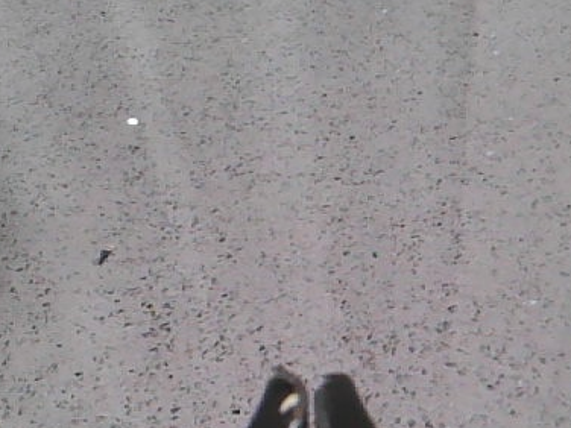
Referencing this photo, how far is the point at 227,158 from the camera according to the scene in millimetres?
347

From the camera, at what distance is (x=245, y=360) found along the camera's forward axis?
10.22 inches

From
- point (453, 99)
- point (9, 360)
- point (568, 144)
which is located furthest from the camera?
point (453, 99)

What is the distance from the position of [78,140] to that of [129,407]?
0.16 m

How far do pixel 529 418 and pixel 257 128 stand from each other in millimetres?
191

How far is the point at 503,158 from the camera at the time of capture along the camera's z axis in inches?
12.98

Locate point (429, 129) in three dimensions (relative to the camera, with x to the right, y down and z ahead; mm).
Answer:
(68, -40, 351)

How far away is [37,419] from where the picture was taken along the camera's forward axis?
0.820ft

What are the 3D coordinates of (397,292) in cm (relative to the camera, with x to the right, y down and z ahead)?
(4.2, 2.9, 27.7)

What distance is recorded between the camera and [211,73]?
0.40 metres

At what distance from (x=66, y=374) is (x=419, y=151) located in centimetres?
17.9

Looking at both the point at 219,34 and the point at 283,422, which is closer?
the point at 283,422

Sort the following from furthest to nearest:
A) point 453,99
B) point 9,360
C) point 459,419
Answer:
1. point 453,99
2. point 9,360
3. point 459,419

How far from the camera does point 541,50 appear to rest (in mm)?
394

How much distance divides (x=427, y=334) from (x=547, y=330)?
0.04 meters

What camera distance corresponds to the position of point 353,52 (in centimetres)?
40.8

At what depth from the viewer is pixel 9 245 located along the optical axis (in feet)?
1.03

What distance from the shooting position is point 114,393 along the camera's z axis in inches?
10.01

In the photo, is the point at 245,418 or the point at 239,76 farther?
the point at 239,76

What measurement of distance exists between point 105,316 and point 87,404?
0.04 meters

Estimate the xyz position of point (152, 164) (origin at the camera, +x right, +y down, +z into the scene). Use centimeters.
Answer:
(-6.2, -2.3, 34.9)

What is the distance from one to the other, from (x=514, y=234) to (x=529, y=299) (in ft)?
0.11

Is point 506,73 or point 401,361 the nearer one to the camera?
point 401,361
